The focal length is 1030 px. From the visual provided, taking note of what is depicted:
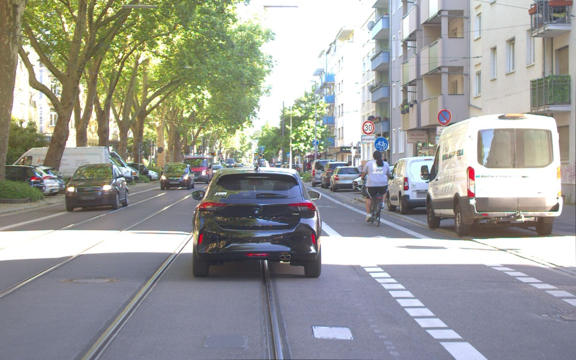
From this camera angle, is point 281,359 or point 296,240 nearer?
point 281,359

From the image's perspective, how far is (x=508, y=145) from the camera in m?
21.0

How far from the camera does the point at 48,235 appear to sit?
70.2ft

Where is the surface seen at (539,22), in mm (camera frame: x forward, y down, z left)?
(39345, -5845, -9697)

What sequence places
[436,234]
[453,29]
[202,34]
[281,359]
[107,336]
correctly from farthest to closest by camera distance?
[202,34] > [453,29] > [436,234] > [107,336] > [281,359]

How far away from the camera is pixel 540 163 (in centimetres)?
2085

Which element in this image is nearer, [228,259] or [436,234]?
[228,259]

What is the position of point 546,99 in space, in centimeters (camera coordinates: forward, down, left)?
(3628, -271, -919)

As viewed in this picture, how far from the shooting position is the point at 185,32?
2618 inches

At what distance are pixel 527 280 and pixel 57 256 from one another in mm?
7466

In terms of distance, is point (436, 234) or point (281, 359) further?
point (436, 234)

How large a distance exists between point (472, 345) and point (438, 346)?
32cm

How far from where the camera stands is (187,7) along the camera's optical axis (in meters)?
56.7

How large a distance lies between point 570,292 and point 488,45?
38.0 metres

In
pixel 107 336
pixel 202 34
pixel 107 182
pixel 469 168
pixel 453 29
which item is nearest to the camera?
pixel 107 336

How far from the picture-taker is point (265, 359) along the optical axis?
26.1 feet

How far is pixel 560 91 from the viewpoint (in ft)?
114

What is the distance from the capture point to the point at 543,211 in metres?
21.0

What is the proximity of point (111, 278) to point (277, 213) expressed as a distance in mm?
2482

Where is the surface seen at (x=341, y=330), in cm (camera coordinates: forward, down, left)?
(959, 142, -52)

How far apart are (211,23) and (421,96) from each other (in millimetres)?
14777

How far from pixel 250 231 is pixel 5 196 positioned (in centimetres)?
2932

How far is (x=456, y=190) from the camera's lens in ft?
75.2
